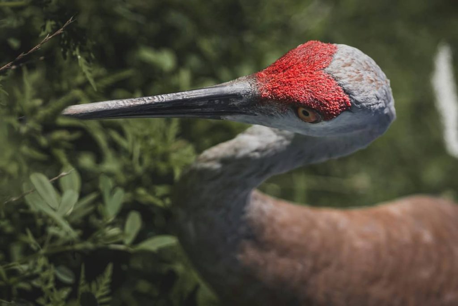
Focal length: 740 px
| point-to-point distance the green leaf seen at x=156, y=243–the bare twig seen at x=33, y=189 | 0.11m |
| the green leaf seen at x=156, y=243 breadth | 0.01m |
| length (the bare twig seen at x=33, y=189) | 0.05m |
